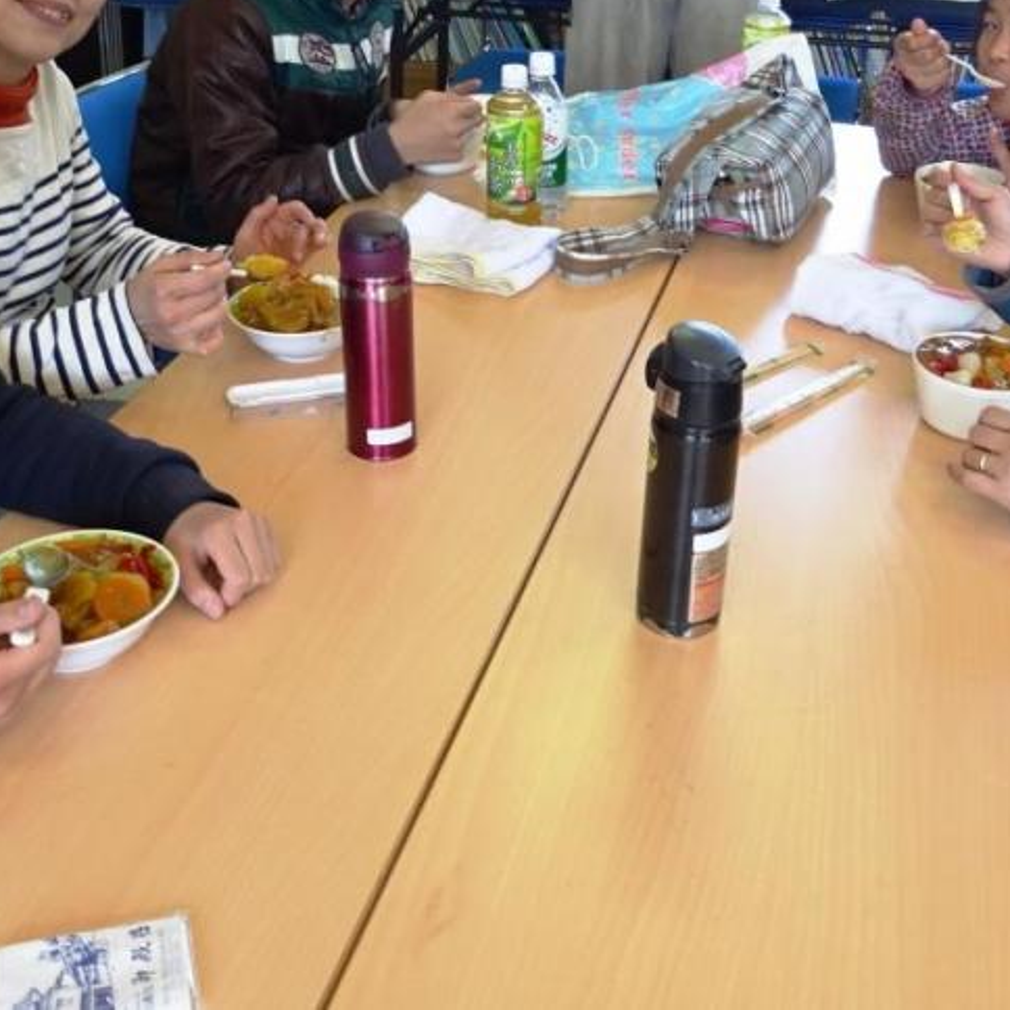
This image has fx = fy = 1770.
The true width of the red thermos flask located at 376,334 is 0.05 m.
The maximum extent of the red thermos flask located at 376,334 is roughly 0.19 m.
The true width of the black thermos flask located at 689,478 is 0.06 m.
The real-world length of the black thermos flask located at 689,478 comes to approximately 0.21 m.
